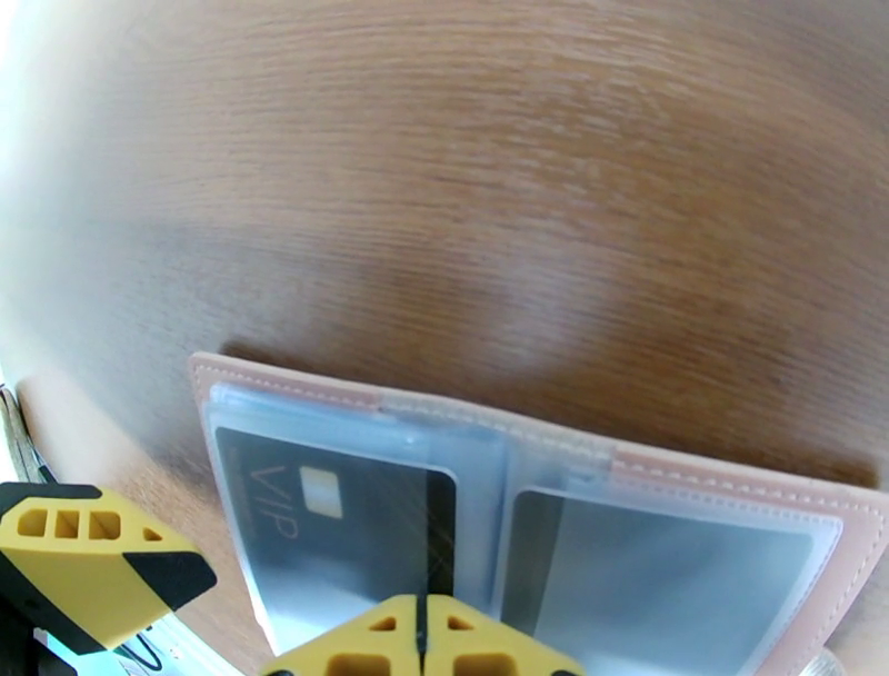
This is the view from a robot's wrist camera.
Tell me how to nudge the arm so it's aiming right at the pink card holder near (689, 473). Answer in cm. No need to be exact. 4 cm to the right; 4 cm up
